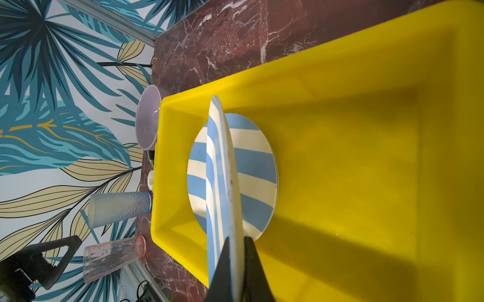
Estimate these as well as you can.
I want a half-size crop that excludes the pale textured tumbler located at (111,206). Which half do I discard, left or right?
Left

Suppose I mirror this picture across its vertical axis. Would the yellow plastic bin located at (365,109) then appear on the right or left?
Left

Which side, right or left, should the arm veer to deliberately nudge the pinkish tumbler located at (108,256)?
Left

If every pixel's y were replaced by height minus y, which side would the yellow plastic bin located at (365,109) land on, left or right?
Right

